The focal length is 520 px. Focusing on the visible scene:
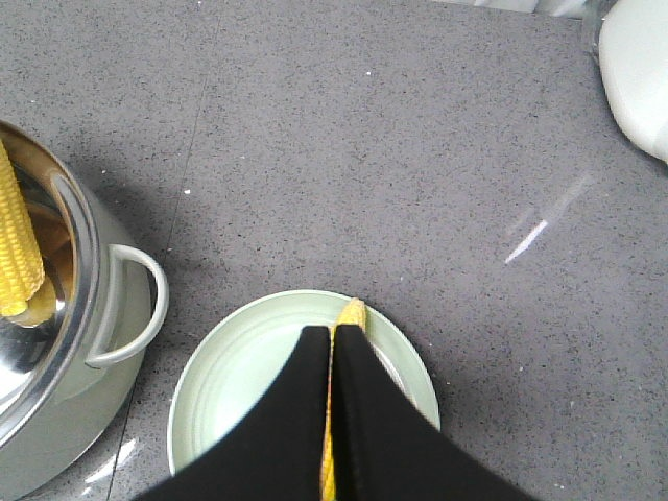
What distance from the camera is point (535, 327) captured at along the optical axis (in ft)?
1.48

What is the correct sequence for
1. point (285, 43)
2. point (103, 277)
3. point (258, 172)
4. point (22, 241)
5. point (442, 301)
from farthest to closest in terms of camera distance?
point (285, 43), point (258, 172), point (442, 301), point (22, 241), point (103, 277)

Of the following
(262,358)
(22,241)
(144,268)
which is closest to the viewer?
(22,241)

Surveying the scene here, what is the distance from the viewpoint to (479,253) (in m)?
0.47

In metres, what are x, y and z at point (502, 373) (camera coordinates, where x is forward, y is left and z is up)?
(0.432, -0.140, -0.115)

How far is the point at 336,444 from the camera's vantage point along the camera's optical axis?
103 millimetres

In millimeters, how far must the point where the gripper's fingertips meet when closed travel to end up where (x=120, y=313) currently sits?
239

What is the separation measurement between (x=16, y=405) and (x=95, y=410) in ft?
0.23

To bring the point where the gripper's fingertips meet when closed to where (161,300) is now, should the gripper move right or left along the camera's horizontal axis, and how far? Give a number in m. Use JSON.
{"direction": "left", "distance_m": 0.101}

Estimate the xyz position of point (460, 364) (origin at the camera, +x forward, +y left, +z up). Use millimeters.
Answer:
(432, -106, -108)

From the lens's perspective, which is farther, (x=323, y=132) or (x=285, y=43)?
(x=285, y=43)

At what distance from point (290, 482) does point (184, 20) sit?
58.1 cm

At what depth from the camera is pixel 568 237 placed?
48.8cm

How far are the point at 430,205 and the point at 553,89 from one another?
20.4 cm

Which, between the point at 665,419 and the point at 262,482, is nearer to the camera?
the point at 262,482

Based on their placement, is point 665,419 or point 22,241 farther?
point 665,419

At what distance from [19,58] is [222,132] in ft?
0.72

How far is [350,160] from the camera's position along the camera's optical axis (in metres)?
0.50

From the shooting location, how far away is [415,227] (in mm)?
479

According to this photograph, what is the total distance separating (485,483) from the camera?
6.1 centimetres

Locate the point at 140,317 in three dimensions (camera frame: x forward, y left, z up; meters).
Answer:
(0.360, 0.134, -0.057)

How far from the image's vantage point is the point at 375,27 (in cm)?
57.6

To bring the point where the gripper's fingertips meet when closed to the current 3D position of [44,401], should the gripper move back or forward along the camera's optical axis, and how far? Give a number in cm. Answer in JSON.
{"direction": "forward", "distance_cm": 15.2}

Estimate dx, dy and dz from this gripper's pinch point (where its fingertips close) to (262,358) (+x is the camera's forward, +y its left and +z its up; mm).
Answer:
(290, 56, -68)

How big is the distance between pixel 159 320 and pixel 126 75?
321 millimetres

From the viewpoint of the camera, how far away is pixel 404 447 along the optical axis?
0.231 feet

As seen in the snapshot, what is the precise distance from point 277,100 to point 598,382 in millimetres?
392
